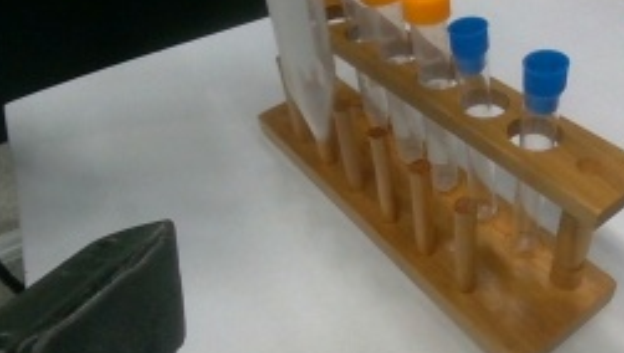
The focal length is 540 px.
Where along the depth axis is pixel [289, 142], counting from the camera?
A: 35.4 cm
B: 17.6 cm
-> A
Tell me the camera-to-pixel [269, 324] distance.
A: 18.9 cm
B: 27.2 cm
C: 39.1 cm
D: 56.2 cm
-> B
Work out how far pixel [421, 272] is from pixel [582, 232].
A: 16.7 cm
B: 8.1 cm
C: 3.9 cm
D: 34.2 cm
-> B
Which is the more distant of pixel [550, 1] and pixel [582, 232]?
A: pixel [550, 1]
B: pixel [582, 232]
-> A
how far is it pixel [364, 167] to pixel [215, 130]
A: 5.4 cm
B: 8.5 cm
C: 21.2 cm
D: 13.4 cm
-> D
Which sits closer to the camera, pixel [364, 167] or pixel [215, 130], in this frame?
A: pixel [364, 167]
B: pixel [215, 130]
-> A
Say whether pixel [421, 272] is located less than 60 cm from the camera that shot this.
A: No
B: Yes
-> B
